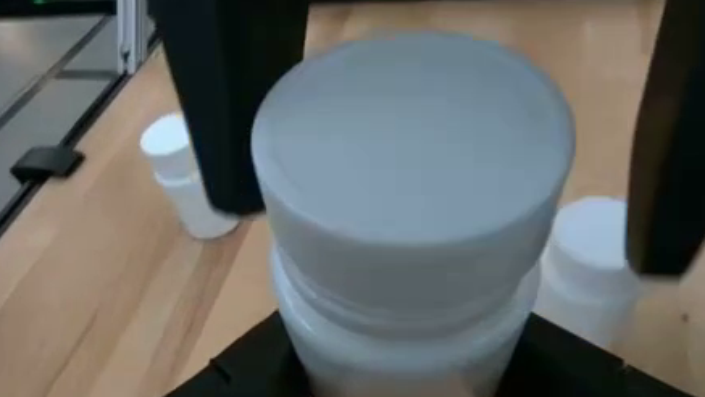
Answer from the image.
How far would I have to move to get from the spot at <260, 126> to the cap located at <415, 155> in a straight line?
1.9 cm
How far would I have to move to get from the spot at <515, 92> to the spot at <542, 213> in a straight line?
1.6 cm
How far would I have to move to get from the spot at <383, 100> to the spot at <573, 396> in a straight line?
4.6 cm
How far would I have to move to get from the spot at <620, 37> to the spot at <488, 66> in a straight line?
38.7 cm
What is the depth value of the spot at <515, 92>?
6.2 cm
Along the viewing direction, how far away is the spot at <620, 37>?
39.3 cm
